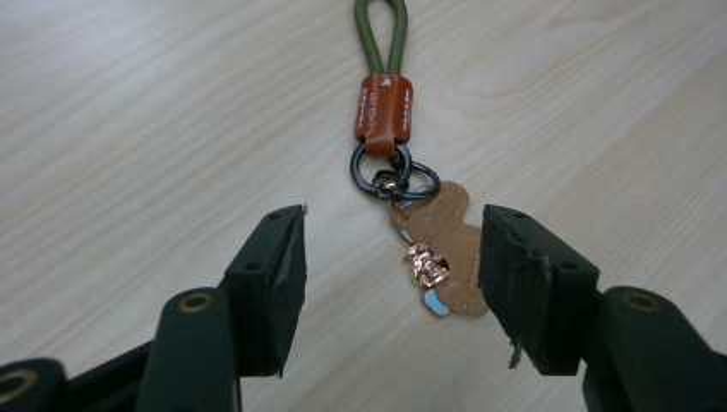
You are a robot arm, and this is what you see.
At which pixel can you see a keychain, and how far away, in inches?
(412, 224), 6.2 inches
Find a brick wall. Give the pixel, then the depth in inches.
This photo doesn't show any brick wall.
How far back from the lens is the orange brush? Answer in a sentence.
The camera can't see the orange brush from here.
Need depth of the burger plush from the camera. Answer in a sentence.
The camera can't see the burger plush from here.
